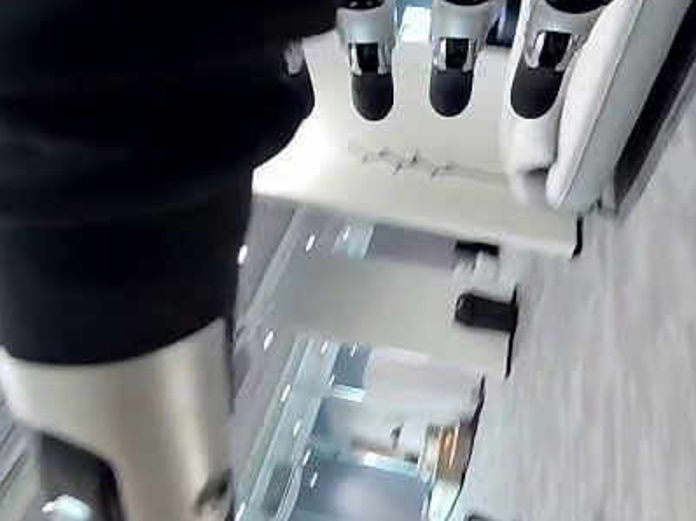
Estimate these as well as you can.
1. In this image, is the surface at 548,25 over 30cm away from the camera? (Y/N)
N.
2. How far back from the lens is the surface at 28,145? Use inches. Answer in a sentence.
The distance between the lens and the surface at 28,145 is 2.3in.
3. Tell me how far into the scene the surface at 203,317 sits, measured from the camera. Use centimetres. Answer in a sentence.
Measured from the camera, the surface at 203,317 is 8.3cm away.
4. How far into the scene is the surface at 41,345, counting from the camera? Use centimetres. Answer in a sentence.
The distance from the camera to the surface at 41,345 is 7.6cm.
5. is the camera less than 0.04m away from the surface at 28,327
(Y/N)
N.
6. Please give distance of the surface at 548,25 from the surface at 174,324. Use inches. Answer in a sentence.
The 3D distance between the surface at 548,25 and the surface at 174,324 comes to 4.5in.
